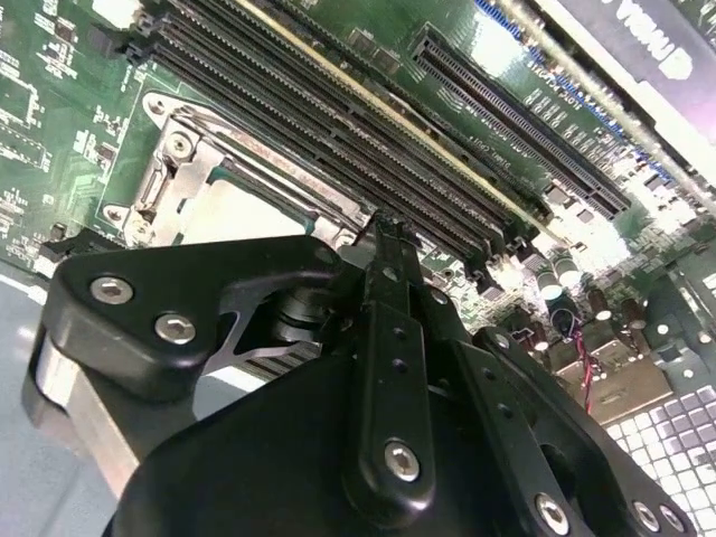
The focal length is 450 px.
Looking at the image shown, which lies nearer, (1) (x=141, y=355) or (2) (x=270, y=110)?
(1) (x=141, y=355)

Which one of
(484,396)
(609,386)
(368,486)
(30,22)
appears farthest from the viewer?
(609,386)

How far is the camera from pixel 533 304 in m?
0.19

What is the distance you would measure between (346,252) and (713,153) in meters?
0.09

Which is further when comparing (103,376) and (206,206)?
(206,206)

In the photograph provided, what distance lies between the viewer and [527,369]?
0.351 feet

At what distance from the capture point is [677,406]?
0.541 feet

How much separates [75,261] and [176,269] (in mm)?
16

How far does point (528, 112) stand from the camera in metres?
0.14

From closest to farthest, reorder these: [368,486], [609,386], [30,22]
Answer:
1. [368,486]
2. [30,22]
3. [609,386]

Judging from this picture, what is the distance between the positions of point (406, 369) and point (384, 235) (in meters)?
0.07

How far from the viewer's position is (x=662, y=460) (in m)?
0.16

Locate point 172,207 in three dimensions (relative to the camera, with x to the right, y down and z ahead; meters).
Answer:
(-0.069, -0.022, 0.168)

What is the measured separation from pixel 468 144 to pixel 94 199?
0.482ft

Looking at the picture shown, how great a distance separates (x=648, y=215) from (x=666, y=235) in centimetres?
1.3

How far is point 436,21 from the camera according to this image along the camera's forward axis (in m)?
0.13

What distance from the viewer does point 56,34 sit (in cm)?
13.7

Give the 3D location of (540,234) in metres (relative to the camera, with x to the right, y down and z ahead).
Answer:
(0.066, -0.011, 0.158)

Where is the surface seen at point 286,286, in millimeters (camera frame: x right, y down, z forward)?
(-16, 5, 100)

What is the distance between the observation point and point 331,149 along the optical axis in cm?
15.4

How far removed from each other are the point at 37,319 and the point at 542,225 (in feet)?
0.72

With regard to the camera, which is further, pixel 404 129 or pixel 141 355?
pixel 404 129

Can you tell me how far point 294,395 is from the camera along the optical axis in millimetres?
74
